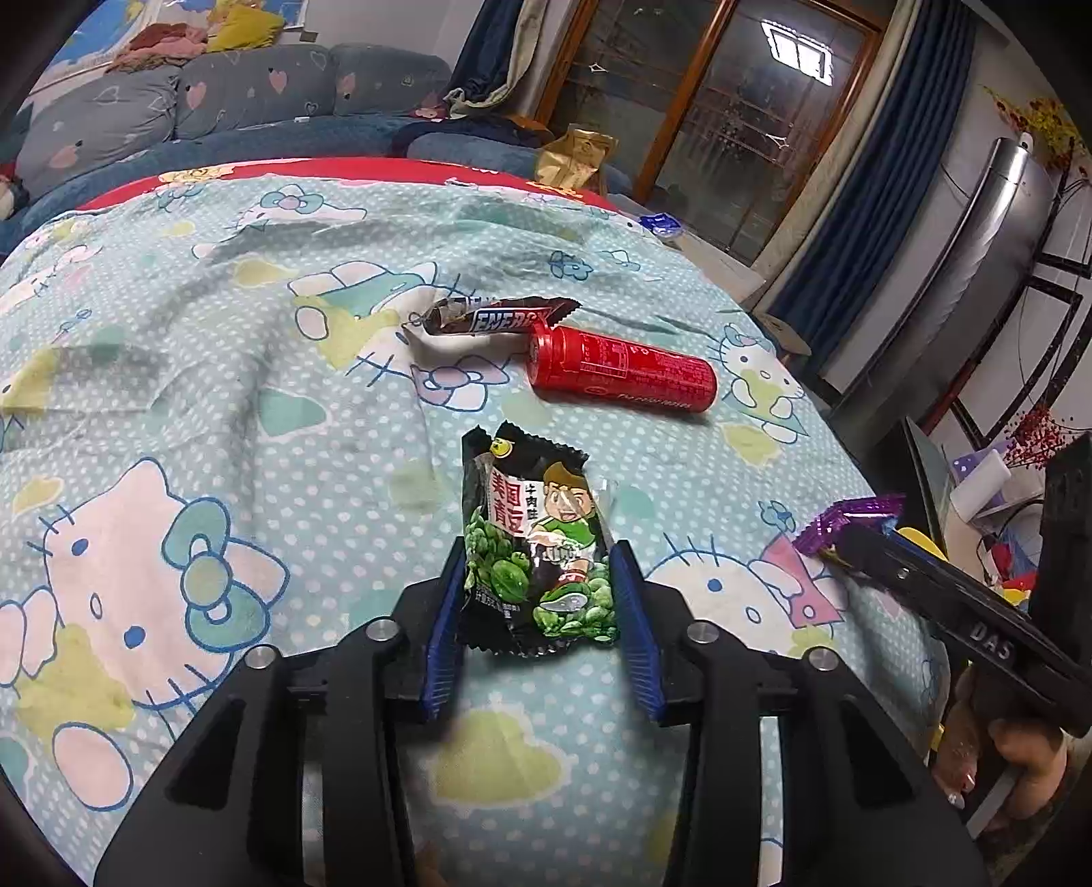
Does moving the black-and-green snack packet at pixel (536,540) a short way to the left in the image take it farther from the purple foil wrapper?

Yes.

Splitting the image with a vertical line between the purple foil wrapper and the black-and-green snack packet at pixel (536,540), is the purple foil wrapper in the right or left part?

Right.

